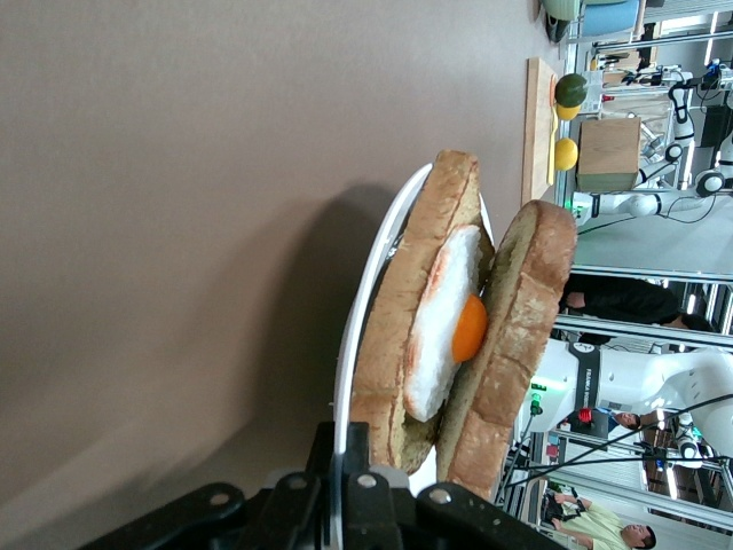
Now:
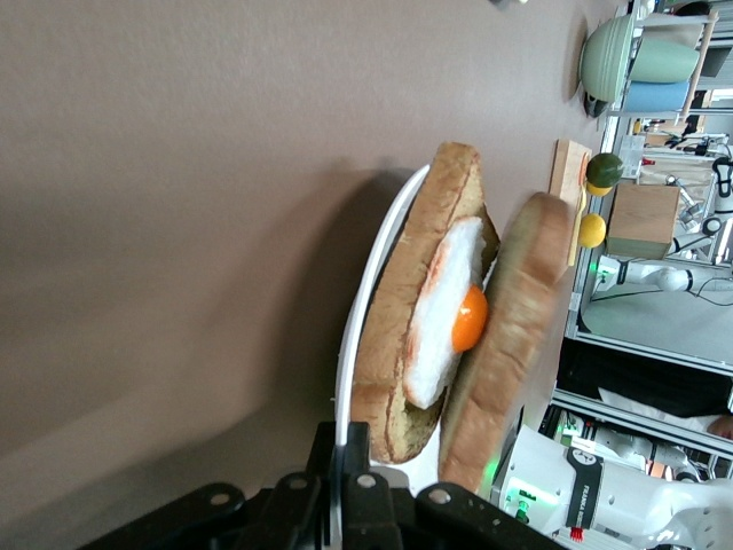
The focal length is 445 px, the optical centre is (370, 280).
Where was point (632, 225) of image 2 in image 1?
[600, 159]
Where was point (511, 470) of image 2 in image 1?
hidden
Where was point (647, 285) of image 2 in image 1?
[620, 214]
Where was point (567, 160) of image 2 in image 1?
[539, 78]
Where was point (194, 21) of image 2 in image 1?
out of view
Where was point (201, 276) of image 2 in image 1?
[331, 90]
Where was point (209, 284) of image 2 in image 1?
[335, 97]
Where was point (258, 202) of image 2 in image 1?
[353, 45]
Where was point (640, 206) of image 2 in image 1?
[605, 141]
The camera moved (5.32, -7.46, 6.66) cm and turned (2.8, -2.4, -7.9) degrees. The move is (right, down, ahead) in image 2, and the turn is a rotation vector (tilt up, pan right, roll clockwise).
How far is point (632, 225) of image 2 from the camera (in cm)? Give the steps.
In image 1: (600, 159)
Lens distortion: small
With the camera's turn undone = (600, 159) rotated by (-2.8, 2.4, 7.9) degrees = (635, 214)
Parallax in y = 214 - 225 = -11 px
Pixels from centre = 214 - 280 = -66 px
Depth = (focal length * move down - pixels from centre * move ahead) / parallax = (445 * (-7.46) - (-66) * 6.66) / (-11) = (-3319.7 - (-439.56)) / (-11) = -2880.14 / (-11) = 261.8 cm
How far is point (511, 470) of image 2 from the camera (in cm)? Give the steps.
In image 1: hidden, so can't triangulate
Estimated depth ≈ 74.3 cm
